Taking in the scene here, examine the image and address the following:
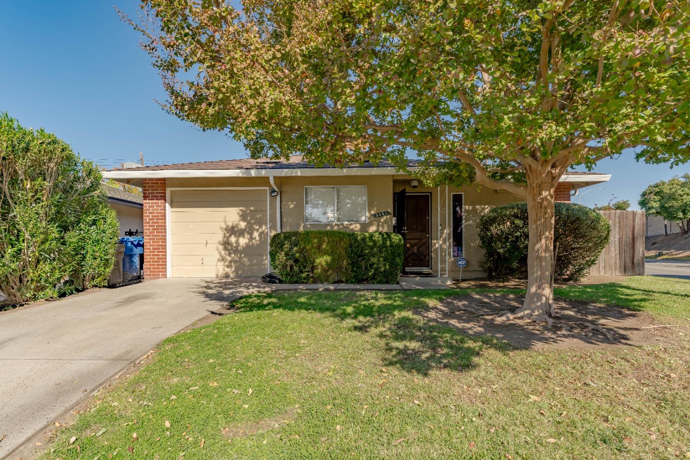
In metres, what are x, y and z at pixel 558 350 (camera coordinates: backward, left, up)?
(-3.49, -2.26, -1.28)

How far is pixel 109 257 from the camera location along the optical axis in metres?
7.17

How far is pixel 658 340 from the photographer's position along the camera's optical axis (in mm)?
3713

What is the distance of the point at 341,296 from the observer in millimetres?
6133

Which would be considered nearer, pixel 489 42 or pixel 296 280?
pixel 489 42

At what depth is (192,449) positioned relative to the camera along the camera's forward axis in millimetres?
2045

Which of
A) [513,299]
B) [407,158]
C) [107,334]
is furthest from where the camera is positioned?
[407,158]

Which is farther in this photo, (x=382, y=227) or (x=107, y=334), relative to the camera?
(x=382, y=227)

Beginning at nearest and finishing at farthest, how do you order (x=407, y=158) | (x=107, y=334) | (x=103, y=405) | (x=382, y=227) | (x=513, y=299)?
1. (x=103, y=405)
2. (x=107, y=334)
3. (x=513, y=299)
4. (x=407, y=158)
5. (x=382, y=227)

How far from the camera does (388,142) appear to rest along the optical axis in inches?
186

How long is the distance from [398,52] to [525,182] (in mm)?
3758

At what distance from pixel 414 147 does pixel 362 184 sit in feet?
12.7

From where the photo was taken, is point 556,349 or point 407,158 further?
point 407,158

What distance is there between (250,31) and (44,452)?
526 cm

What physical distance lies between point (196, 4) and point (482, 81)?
13.4 ft

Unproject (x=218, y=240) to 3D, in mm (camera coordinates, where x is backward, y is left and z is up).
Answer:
(-9141, 3507, -287)

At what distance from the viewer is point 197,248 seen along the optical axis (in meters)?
9.13

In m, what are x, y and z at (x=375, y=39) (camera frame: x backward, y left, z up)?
(-4.22, -0.39, 2.44)

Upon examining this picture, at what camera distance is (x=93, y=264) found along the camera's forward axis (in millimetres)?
6848

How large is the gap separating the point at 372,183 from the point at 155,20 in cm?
552

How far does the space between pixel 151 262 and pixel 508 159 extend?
897 centimetres

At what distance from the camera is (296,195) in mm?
8883

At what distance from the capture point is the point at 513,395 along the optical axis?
263 centimetres
